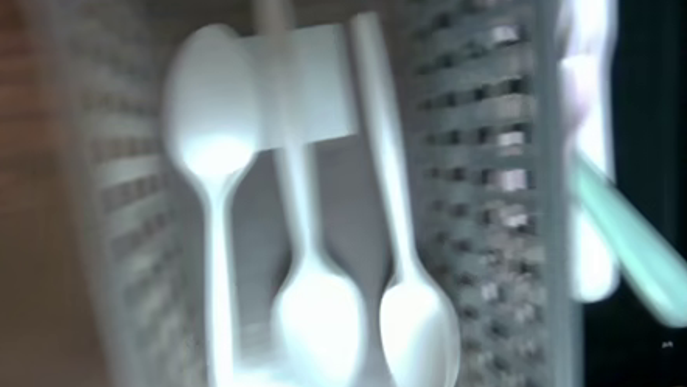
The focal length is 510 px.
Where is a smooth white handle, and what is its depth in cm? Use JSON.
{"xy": [367, 31], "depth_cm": 20.5}
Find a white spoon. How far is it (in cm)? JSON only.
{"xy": [418, 324], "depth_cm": 22.6}
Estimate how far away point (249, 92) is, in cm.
20.5
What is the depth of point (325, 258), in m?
0.22
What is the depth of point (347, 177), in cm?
21.7
